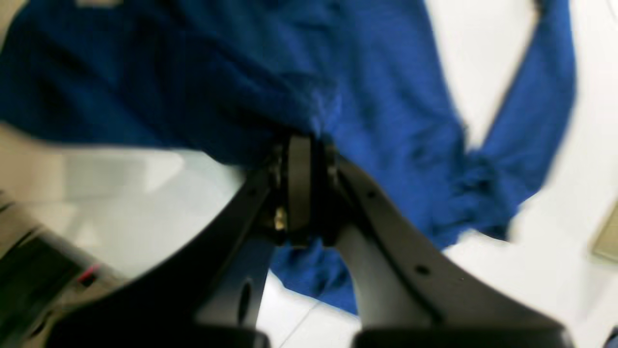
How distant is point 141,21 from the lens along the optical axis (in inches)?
6.80

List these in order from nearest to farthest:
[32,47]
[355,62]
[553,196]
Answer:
[32,47] → [355,62] → [553,196]

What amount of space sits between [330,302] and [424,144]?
0.18m

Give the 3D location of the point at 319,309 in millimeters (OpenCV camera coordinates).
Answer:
(11, 138, 272)

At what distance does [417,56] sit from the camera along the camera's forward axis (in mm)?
251

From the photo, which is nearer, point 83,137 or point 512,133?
point 83,137

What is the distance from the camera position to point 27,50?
0.510 ft

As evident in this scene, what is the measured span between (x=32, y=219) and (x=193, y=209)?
0.10 metres

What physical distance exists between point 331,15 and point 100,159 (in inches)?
8.19

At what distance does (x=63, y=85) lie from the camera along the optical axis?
0.16 m

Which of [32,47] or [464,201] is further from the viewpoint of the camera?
[464,201]

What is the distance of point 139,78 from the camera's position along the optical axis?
17.1cm

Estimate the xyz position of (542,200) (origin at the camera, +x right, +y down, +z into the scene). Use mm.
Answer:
(322, 36, 362)

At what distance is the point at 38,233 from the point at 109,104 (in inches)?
4.09

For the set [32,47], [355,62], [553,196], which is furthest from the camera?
[553,196]

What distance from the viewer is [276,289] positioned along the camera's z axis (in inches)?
9.94

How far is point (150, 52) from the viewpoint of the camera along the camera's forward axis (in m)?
0.17

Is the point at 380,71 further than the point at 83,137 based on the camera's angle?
Yes

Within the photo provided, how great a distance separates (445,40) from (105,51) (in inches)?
11.57

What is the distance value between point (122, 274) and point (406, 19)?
321 mm

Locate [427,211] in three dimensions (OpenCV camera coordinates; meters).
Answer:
(0.127, 0.041, 0.284)

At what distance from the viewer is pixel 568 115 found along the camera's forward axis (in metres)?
0.34

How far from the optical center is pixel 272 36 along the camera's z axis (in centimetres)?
20.7
